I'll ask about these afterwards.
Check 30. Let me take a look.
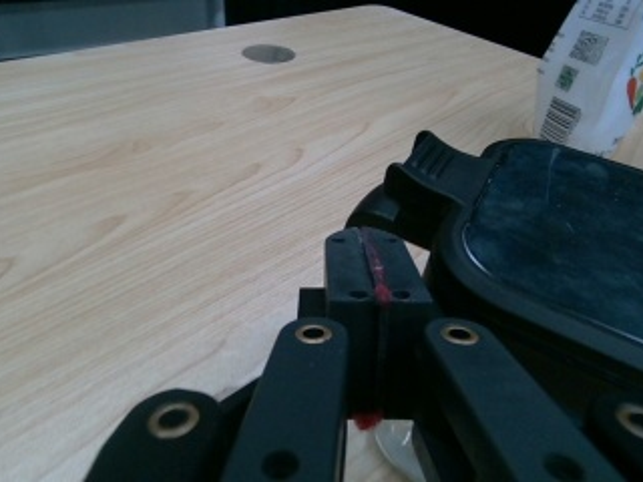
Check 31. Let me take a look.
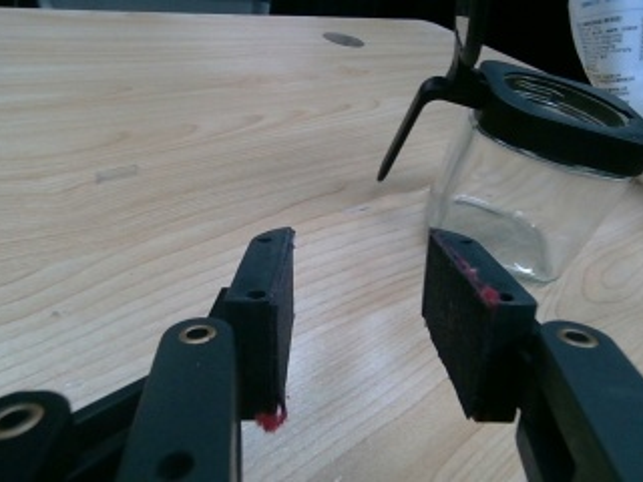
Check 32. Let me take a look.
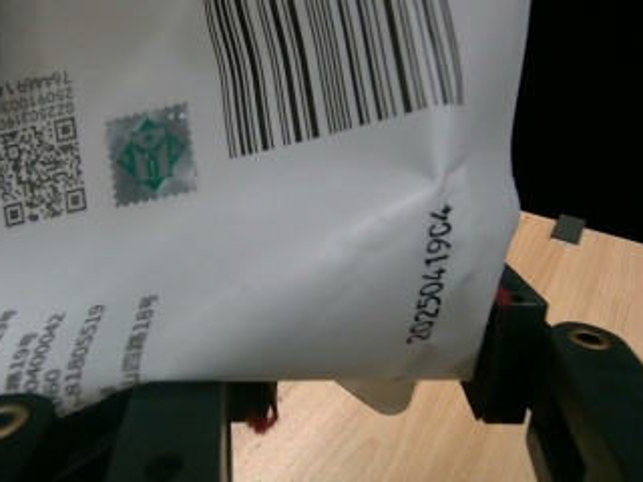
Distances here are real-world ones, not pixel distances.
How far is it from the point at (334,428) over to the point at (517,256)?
Somewhere around 20.4 centimetres.
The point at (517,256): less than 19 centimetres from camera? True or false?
false
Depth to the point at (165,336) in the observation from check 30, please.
About 16.7 centimetres from the camera.
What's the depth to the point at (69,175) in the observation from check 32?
Depth: 6.3 centimetres.
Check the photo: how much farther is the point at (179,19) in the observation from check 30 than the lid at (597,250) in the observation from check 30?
Just about 138.9 centimetres.
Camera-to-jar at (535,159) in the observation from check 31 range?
Roughly 18.1 centimetres.
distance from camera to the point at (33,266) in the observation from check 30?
The point at (33,266) in the observation from check 30 sits about 18.6 centimetres away.
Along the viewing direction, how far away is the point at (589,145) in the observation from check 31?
17.1 centimetres.
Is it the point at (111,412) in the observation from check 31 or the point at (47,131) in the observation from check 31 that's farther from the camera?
The point at (47,131) in the observation from check 31 is the more distant one.
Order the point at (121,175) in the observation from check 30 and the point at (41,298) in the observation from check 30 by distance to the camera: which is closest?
The point at (41,298) in the observation from check 30 is closest.
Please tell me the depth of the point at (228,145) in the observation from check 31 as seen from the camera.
26.6 centimetres or so.
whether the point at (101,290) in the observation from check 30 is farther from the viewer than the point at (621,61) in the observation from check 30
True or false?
false
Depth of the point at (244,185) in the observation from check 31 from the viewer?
That's 23.7 centimetres.
